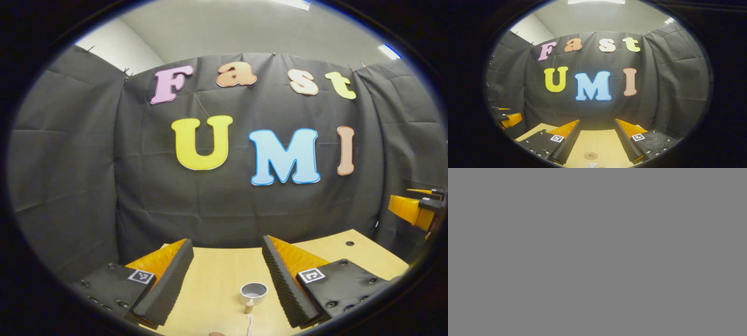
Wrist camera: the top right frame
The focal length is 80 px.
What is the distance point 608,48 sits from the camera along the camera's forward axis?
77.6 centimetres

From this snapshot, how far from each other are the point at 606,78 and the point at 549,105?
0.74 metres

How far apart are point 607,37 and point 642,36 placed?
59.0 cm

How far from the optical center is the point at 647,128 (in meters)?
0.66

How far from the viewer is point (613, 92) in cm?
71.9

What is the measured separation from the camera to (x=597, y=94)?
0.72 meters

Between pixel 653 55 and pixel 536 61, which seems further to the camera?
pixel 536 61

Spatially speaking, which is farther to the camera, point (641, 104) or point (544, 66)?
point (544, 66)

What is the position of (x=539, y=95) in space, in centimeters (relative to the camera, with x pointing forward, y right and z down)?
(74.0, -75.6, 13.9)

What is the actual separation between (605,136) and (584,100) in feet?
1.47

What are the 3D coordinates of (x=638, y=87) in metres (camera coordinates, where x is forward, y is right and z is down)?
(0.729, 0.444, 0.022)

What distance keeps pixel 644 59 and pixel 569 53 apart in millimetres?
901

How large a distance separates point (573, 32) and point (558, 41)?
0.50 metres

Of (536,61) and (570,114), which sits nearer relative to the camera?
(570,114)

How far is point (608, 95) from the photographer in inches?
28.07

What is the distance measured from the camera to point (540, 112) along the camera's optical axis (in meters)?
0.72

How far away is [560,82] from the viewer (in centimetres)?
74.7

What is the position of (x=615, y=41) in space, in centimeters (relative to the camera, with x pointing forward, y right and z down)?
(78.6, 22.8, -64.1)

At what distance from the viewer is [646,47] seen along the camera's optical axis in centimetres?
72.2

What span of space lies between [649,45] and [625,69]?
62.2 cm

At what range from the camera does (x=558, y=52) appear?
78.8cm
